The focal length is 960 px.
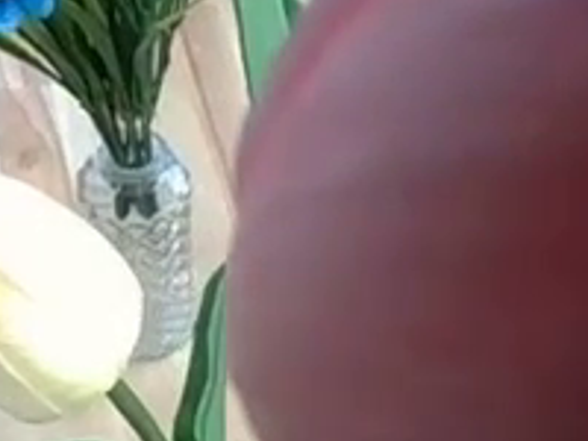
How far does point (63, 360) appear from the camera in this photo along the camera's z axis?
154mm

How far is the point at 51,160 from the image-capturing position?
610 millimetres

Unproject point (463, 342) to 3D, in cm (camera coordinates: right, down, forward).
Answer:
(1.1, 0.8, 6.2)

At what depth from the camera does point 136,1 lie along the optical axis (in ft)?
1.149

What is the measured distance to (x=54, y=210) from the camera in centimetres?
16.0

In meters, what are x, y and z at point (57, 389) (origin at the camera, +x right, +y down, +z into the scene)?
(-0.039, 0.028, 0.156)

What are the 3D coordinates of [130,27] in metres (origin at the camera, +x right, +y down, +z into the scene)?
(-0.060, -0.070, 0.361)

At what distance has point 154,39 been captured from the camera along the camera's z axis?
0.373 meters

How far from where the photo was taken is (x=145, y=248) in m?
0.461

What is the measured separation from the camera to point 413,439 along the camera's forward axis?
0.065 metres

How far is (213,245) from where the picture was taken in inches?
22.65

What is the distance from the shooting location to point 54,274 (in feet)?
0.506
